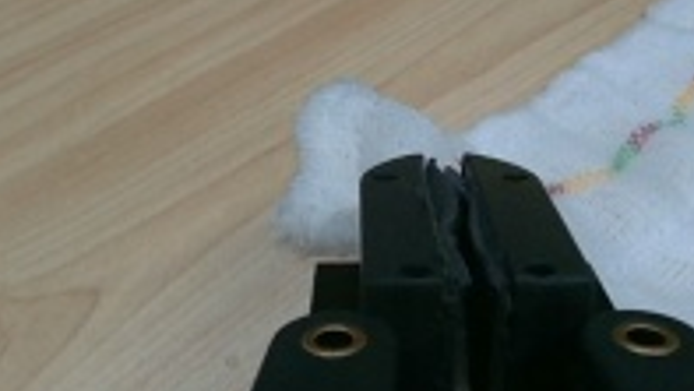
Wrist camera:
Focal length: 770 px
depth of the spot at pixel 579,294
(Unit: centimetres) 8.1 cm, roughly.
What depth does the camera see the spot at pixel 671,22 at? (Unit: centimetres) 22.5 cm.
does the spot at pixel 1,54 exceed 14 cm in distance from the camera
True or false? true
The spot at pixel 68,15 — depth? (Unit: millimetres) Roughly 228 mm from the viewpoint.
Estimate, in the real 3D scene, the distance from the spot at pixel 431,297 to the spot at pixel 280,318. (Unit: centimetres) Around 9.0 cm, point to point.
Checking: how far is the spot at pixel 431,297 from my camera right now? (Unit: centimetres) Looks like 8.2 cm.
